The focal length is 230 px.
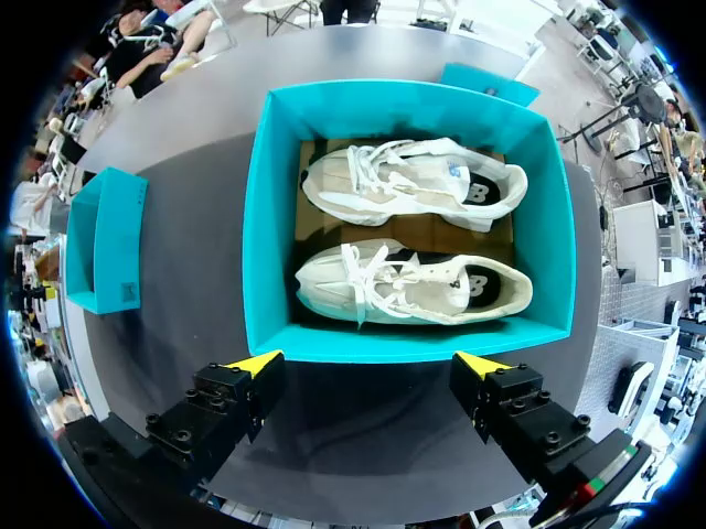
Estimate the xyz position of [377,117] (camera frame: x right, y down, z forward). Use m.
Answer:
(0.012, -0.209, 0.265)

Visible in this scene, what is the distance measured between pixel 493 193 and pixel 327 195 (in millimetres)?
232

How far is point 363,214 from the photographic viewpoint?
29.0 centimetres

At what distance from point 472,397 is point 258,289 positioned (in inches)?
8.23

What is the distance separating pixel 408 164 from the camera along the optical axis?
0.249 m

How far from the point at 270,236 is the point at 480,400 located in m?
0.247

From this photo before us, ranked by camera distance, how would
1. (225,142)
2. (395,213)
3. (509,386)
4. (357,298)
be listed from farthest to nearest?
1. (225,142)
2. (395,213)
3. (357,298)
4. (509,386)

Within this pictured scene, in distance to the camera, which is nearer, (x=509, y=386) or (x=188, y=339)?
(x=509, y=386)

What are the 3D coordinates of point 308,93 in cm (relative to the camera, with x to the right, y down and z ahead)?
(-7.1, -21.0, 20.8)

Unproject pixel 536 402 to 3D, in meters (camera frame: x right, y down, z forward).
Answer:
(0.059, 0.046, 0.056)

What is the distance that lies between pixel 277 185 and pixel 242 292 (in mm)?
188

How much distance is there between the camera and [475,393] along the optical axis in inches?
3.13

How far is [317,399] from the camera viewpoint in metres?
0.341

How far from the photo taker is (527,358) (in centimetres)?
34.3

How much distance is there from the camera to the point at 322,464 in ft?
1.125

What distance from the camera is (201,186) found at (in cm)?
33.3

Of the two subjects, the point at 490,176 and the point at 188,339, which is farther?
the point at 188,339

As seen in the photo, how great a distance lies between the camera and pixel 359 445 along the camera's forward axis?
34.3cm

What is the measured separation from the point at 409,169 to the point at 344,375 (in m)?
0.310

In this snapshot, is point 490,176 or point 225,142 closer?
point 490,176

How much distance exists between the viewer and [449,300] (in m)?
0.239

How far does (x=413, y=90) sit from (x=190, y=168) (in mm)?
431

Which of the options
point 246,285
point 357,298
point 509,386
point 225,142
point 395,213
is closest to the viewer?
point 509,386
